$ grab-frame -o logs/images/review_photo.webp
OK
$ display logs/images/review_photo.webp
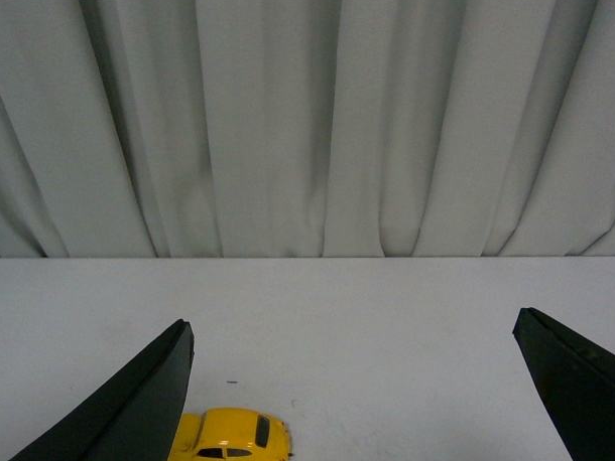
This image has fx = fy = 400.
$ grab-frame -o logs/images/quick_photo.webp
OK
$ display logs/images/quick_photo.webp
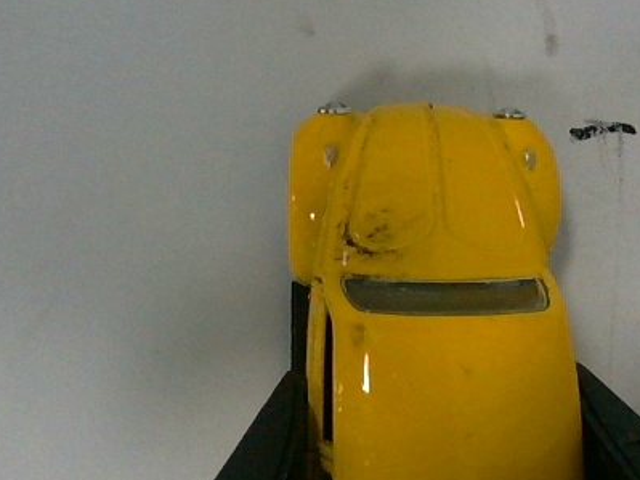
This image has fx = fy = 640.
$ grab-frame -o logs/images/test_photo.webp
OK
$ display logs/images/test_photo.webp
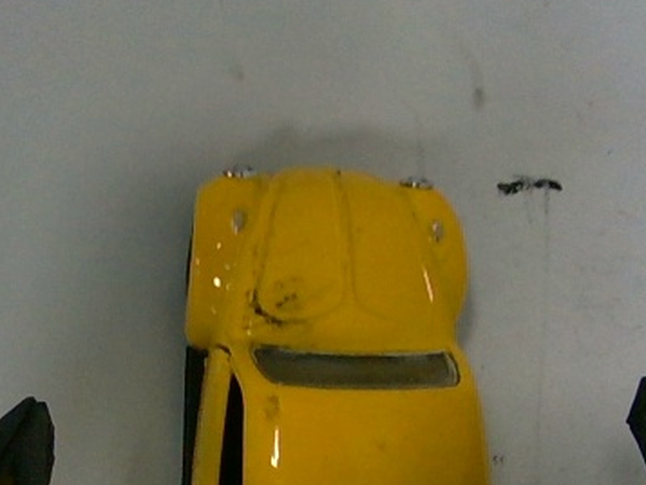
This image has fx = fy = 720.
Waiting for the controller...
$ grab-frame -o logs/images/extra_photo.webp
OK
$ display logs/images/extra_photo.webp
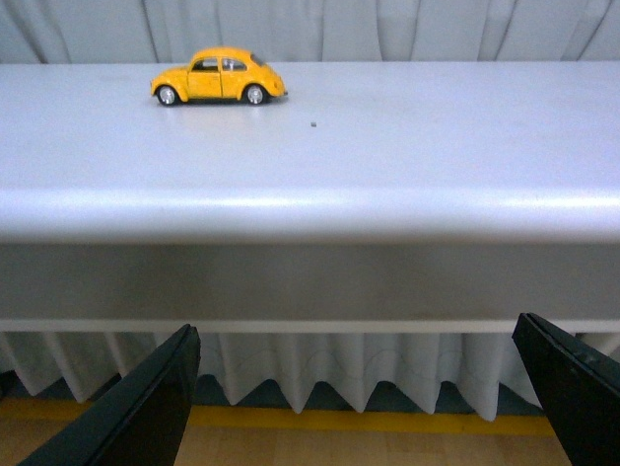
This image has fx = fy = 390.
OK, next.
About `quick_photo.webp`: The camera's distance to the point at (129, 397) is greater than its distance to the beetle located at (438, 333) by 1.3 inches.
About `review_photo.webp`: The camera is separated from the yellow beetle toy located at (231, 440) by 11.6 inches.
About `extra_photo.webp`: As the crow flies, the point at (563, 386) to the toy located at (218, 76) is 14.7 inches.
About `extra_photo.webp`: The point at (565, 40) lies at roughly 22.5 inches from the camera.
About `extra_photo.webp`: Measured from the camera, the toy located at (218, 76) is 14.8 inches away.
